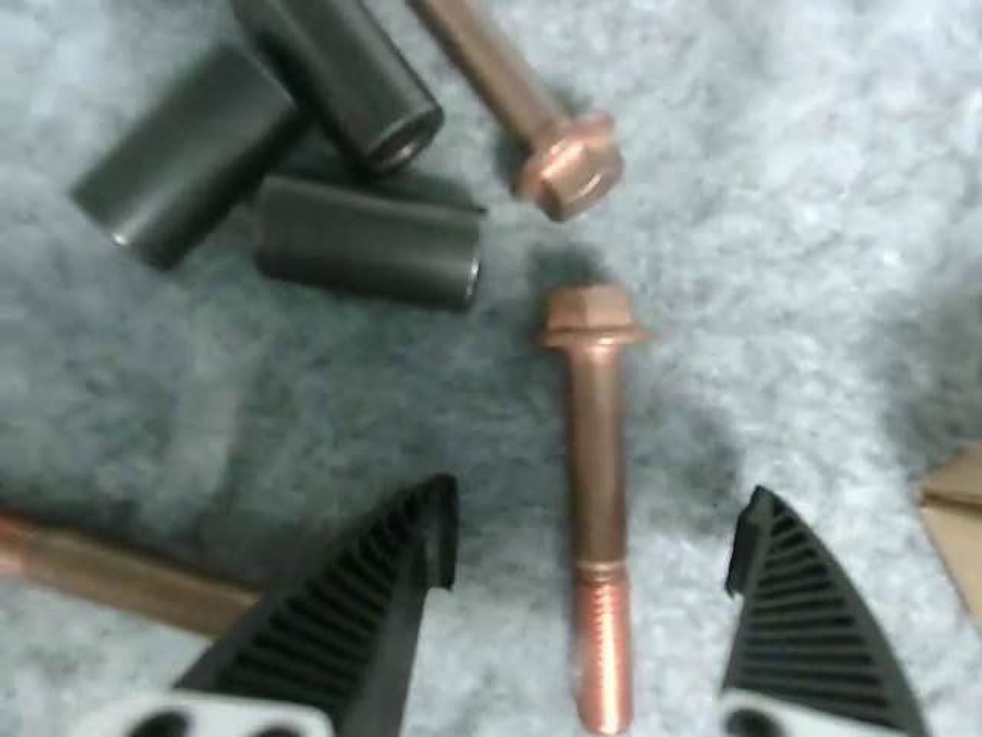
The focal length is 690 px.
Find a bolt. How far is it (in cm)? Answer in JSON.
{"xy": [588, 318], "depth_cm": 11.0}
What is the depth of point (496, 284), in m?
0.121
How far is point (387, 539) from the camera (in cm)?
10.2
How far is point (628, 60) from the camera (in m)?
0.125
